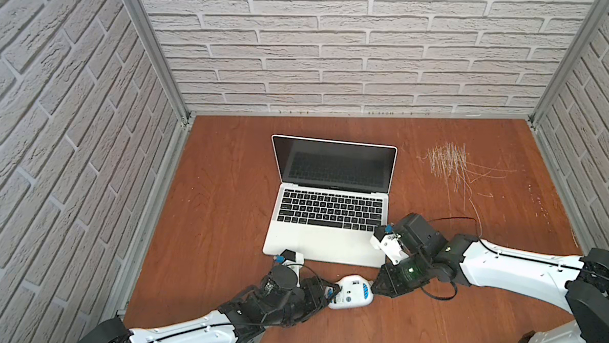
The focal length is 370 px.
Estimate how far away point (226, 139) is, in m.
1.17
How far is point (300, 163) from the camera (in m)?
1.09
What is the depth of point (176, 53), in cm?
108.8
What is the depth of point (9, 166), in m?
0.61
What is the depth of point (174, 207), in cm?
101.8
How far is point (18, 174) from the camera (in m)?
0.63
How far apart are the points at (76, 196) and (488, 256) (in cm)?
80.5
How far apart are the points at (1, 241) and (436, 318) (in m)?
0.83
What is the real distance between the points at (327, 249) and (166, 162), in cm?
59.5
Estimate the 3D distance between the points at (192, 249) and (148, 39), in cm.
58.0
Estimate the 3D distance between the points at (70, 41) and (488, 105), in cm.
115.1
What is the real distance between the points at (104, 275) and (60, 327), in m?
0.15
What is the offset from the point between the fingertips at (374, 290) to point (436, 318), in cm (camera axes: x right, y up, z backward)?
14.1, -6.3, -0.2
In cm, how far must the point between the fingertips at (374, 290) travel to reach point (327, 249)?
16.4
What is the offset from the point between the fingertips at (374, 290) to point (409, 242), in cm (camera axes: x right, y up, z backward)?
5.7, 13.9, 12.5
